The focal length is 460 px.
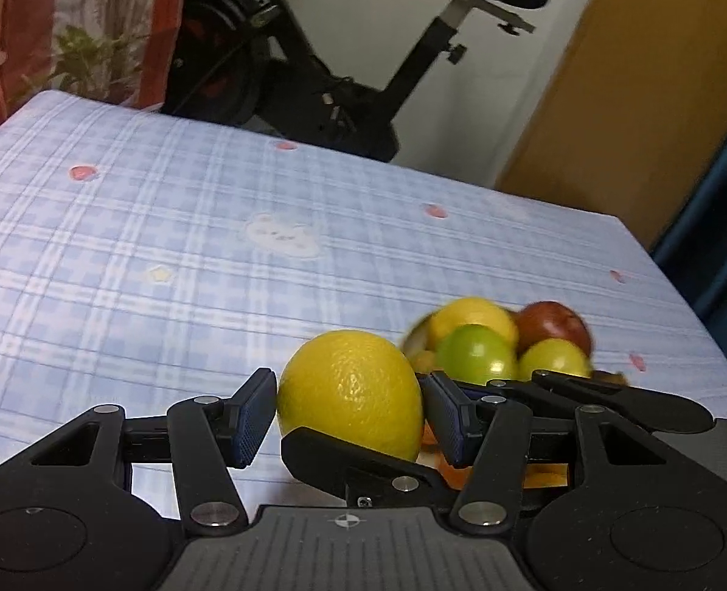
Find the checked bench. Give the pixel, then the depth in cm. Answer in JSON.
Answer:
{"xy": [112, 238], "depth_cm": 24.3}

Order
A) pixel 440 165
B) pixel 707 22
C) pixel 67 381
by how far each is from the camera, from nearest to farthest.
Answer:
pixel 67 381 < pixel 707 22 < pixel 440 165

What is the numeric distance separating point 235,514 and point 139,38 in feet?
3.307

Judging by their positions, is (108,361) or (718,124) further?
(718,124)

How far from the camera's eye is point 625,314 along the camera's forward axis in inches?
14.84

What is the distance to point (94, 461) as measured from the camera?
6.9 cm

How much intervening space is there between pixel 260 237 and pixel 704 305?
68.3cm

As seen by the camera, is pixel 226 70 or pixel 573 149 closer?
pixel 573 149

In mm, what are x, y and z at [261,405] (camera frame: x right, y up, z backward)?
(-27, -29, -115)

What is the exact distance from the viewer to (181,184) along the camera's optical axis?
306 mm

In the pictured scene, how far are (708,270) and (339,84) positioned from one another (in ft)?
2.622

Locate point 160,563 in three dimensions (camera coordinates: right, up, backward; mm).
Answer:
(-26, -36, -48)

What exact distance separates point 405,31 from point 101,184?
1.032 metres

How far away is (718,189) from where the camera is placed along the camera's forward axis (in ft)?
1.838

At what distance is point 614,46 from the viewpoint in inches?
20.59

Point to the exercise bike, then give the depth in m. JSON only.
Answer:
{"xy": [347, 112], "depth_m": 0.949}

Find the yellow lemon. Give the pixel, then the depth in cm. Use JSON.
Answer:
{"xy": [350, 394], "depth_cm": 12.5}

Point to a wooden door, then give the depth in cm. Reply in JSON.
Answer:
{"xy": [654, 62], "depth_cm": 50.9}

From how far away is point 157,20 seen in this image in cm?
78.1

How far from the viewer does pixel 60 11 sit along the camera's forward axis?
53.3 cm

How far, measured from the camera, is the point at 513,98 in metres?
1.097
